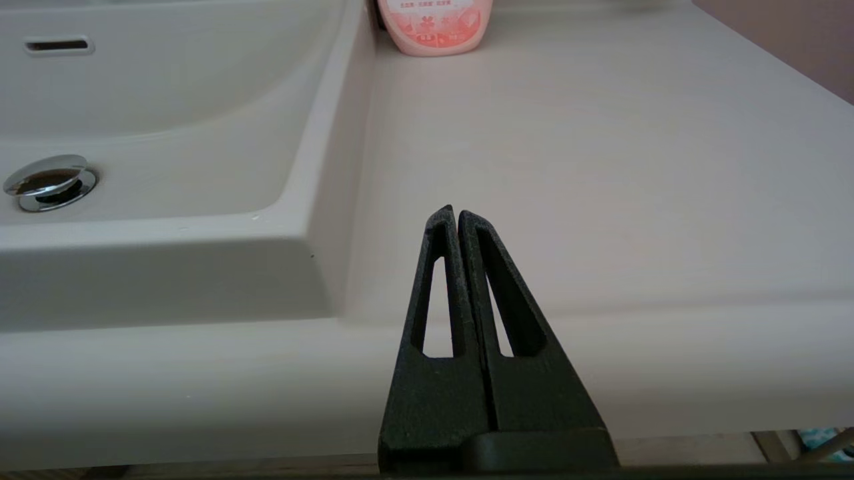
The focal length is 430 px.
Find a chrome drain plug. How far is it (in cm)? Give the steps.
Location: (55, 181)
Opposite edges: (13, 195), (91, 170)
Apparent size = sqrt((91 - 13)^2 + (195 - 170)^2) = 82 px
Real size ≈ 6.9 cm
Depth = focal length * real size / apparent size = 430 * 6.9 / 82 = 36.2 cm
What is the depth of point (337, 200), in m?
0.211
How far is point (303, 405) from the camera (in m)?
0.172
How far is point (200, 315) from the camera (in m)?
0.181
